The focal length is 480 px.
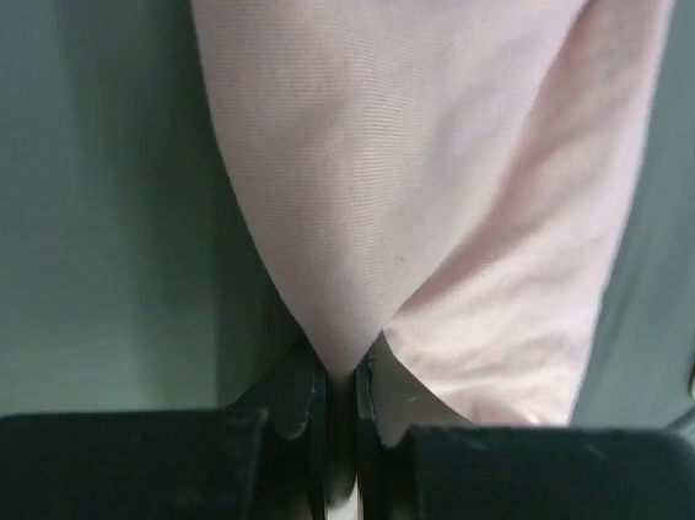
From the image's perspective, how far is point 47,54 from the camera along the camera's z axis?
113 millimetres

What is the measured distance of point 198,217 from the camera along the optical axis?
149 millimetres

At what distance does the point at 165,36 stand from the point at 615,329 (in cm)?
37.8

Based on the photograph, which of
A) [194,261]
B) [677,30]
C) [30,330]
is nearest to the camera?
[30,330]

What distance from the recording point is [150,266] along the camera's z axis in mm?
145

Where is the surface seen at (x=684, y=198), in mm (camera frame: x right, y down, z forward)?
(256, -47, 366)

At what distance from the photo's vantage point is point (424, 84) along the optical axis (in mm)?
161

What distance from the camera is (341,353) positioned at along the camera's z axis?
107 millimetres

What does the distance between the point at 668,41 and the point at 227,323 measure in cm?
28.8

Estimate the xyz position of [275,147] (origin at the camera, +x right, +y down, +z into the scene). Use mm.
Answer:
(-19, -30, 127)

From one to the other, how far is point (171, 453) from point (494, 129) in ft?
0.60

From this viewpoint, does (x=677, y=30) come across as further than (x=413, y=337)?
Yes

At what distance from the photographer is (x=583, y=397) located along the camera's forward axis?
0.39 metres

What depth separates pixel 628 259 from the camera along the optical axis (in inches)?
13.61

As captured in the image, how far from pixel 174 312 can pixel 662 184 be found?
0.34m

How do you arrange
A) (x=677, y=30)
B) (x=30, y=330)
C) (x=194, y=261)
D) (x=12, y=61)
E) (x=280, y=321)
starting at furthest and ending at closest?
(x=677, y=30) → (x=280, y=321) → (x=194, y=261) → (x=30, y=330) → (x=12, y=61)

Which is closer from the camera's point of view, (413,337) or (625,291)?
(413,337)

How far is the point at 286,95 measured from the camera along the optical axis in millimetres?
128

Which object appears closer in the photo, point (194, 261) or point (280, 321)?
point (194, 261)

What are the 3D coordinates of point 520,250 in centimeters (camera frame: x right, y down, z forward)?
(7.7, -0.4, 21.4)

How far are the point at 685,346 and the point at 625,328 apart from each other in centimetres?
17.7

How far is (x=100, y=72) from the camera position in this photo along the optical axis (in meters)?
0.12

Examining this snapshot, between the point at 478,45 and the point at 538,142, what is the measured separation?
55 mm
